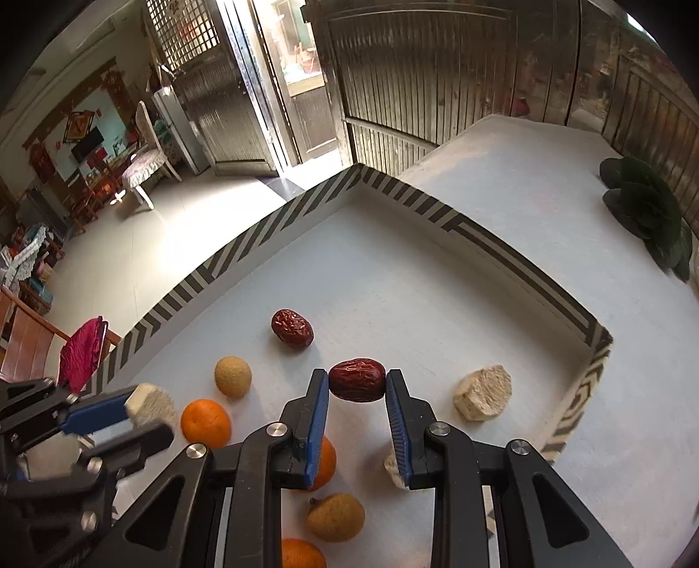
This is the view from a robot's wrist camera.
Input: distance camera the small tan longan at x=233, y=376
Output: Maybe 14 centimeters.
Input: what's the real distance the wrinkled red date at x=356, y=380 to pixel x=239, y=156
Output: 214 centimeters or so.
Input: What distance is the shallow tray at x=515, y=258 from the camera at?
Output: Roughly 14 centimeters.
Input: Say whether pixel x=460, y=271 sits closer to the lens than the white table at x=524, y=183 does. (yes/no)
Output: yes
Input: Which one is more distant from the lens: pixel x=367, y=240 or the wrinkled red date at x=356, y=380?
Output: Pixel x=367, y=240, it's more distant.
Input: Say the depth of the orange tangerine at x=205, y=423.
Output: About 12 centimeters from the camera.
